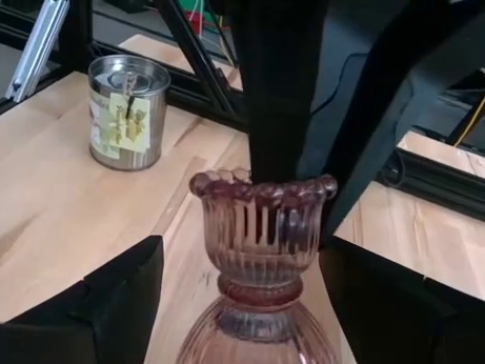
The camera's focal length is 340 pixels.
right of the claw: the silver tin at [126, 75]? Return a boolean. False
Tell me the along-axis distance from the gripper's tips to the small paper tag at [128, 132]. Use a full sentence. In the pointing direction, the distance still to close between the jaws and the small paper tag at [128, 132] is 21.2 cm.
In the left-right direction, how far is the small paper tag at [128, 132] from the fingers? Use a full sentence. Relative to the jaws, the side-to-side position of the small paper tag at [128, 132] is 9.0 cm to the left.
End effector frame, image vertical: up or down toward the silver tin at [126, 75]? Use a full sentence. Seen from the hand camera, aiming at the silver tin at [126, 75] calls for a shift up.
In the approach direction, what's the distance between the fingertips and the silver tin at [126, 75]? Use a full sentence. The silver tin at [126, 75] lies ahead of the gripper tips, along the gripper axis, by 23.4 cm.
